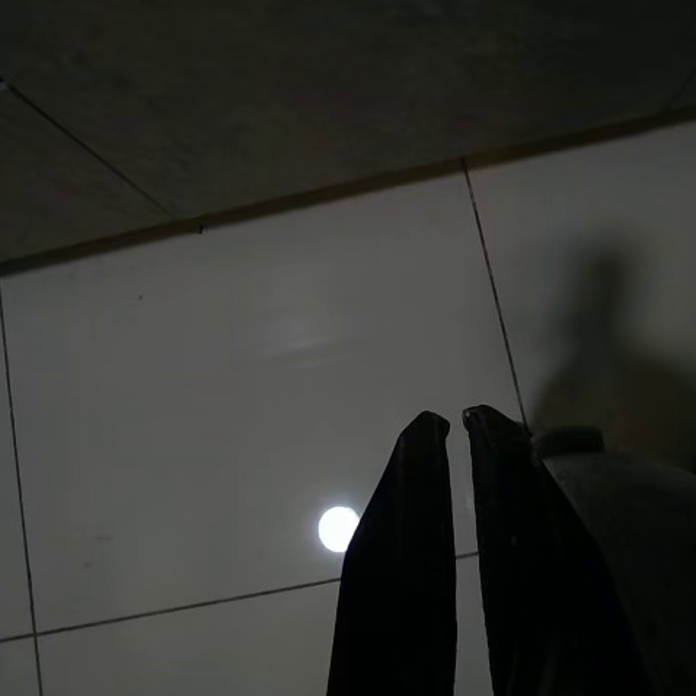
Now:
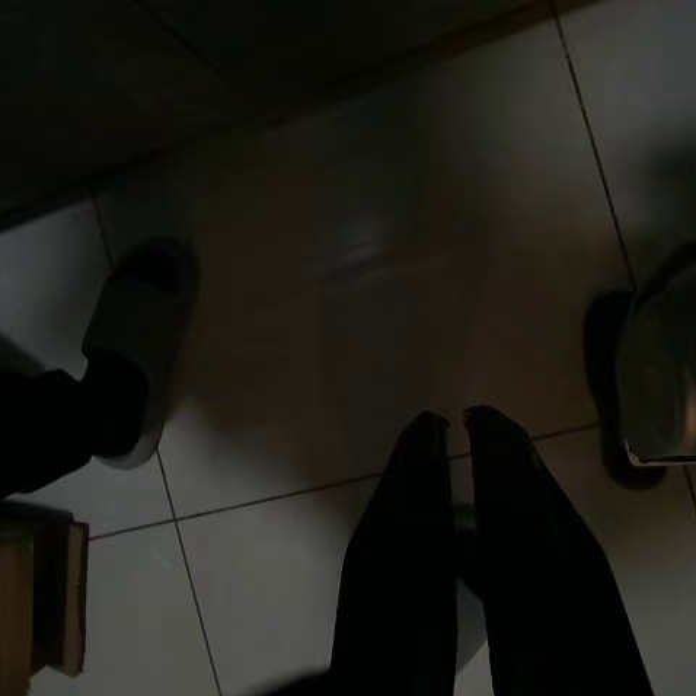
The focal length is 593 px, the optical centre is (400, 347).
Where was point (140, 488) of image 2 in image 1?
[0, 595]
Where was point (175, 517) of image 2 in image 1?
[35, 631]
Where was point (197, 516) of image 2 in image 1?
[62, 630]
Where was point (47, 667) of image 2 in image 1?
out of view
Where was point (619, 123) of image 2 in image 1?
[517, 268]
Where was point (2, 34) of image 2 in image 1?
out of view
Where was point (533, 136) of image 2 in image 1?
[440, 271]
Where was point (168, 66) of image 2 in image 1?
[89, 178]
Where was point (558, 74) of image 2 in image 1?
[465, 219]
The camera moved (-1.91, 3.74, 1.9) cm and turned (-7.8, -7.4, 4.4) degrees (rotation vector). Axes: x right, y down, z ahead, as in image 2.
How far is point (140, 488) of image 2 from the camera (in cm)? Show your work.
In image 1: (0, 595)
Lens distortion: small
Corrected for the turn = (0, 595) rotated by (7.8, 7.4, -4.4) degrees = (133, 515)
Parallax in y = 515 - 488 = 27 px
Pixels from centre = 515 - 347 = 168 px
Depth = (focal length * move down - pixels from centre * move ahead) / parallax = (593 * 3.74 - 168 * 1.9) / 27 = (2217.82 - 319.2) / 27 = 1898.62 / 27 = 70.3 cm
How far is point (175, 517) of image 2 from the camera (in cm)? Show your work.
In image 1: (35, 631)
Lens distortion: small
Corrected for the turn = (35, 631) rotated by (7.8, 7.4, -4.4) degrees = (166, 544)
Parallax in y = 544 - 517 = 27 px
Pixels from centre = 544 - 347 = 197 px
Depth = (focal length * move down - pixels from centre * move ahead) / parallax = (593 * 3.74 - 197 * 1.9) / 27 = (2217.82 - 374.3) / 27 = 1843.52 / 27 = 68.3 cm
